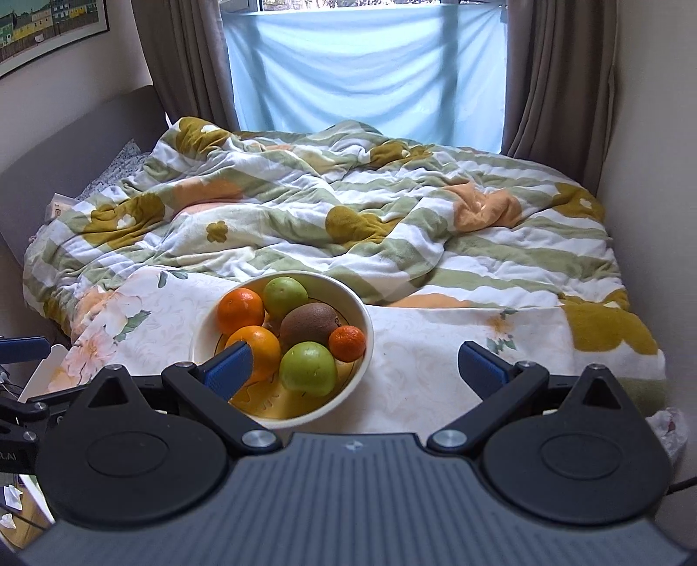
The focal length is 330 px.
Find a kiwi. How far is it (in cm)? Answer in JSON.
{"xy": [313, 321], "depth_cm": 31.3}
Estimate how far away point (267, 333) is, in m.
0.305
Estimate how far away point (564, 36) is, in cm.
73.5
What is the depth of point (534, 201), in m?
0.803
